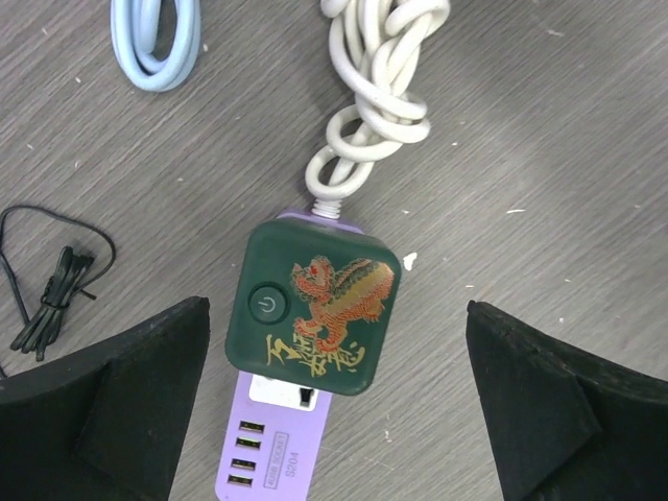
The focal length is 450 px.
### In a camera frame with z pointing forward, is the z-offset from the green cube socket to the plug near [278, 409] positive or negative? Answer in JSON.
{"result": "positive"}

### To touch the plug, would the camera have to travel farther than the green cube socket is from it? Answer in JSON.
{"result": "yes"}

